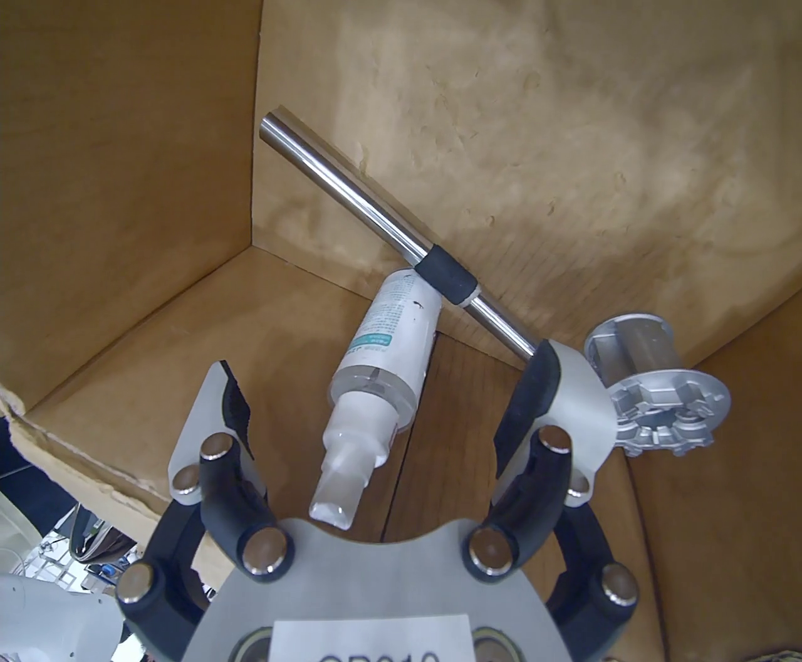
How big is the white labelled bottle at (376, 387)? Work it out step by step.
True span ≈ 12.4 cm
Opposite edges: (328, 522), (417, 274)
Span in the image = √((417 - 328)² + (522 - 274)²) = 263 px
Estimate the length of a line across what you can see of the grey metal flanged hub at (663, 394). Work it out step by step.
True span ≈ 7.4 cm
Opposite edges: (635, 312), (684, 453)
Span in the image = √((684 - 635)² + (453 - 312)²) = 149 px
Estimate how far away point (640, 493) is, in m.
0.173
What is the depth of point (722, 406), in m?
0.125
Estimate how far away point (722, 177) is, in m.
0.120
